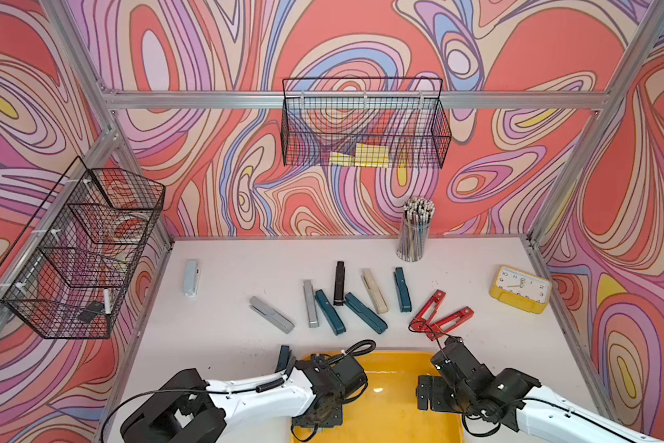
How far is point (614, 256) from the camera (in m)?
0.920
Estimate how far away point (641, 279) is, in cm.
83.6
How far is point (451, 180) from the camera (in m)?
1.126
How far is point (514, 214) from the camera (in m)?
1.221
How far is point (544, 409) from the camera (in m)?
0.539
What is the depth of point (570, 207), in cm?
109.8
